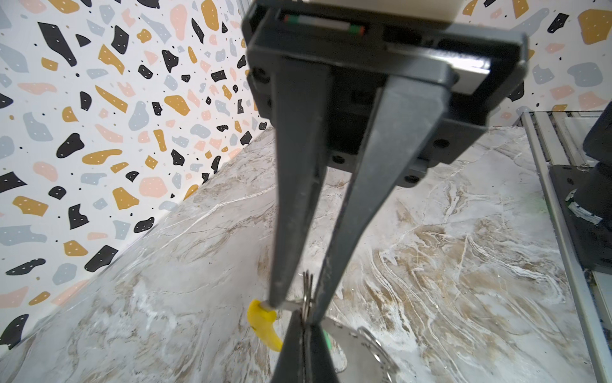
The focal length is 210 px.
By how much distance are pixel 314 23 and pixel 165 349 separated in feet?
1.290

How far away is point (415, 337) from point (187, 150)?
24.88 inches

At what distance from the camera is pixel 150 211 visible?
53.7 cm

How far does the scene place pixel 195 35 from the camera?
1.840 feet

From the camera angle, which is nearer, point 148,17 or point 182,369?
point 182,369

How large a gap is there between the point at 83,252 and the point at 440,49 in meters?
0.638

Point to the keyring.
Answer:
[307,285]

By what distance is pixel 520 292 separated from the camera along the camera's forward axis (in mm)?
258

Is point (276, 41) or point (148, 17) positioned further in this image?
point (148, 17)

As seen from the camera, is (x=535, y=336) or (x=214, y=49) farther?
(x=214, y=49)

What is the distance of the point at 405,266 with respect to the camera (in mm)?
312

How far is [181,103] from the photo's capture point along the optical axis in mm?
558

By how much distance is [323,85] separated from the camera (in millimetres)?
70

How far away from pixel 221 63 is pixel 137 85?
0.248 metres

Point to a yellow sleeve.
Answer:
(263,323)

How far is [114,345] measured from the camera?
32.2 cm

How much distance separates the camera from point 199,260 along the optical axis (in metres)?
0.405

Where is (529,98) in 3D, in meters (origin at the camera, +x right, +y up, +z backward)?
(0.527, 0.225, -0.492)

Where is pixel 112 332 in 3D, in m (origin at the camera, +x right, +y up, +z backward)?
(-0.301, -0.193, -0.339)
